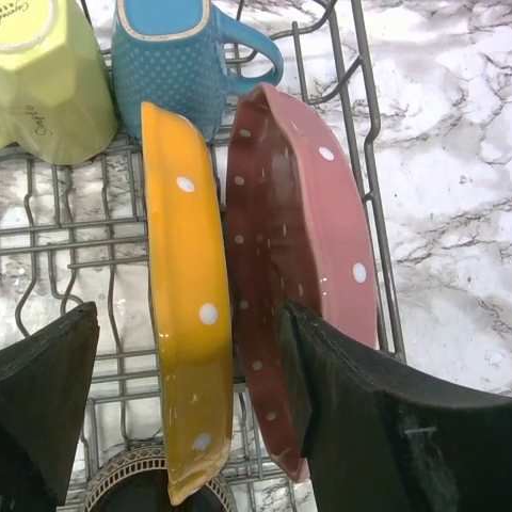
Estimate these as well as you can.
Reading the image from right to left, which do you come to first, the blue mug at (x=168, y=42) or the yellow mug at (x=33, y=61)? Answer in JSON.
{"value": "the blue mug"}
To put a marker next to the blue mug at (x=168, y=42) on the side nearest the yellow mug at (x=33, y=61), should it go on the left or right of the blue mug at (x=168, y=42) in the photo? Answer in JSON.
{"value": "left"}
